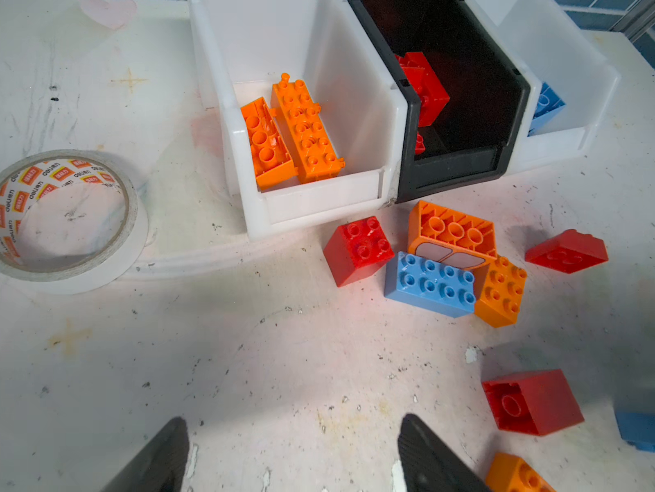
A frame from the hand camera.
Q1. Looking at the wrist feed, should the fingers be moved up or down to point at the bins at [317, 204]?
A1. up

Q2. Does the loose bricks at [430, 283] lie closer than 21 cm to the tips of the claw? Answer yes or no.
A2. Yes

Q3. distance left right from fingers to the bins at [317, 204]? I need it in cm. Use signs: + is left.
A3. -1.8

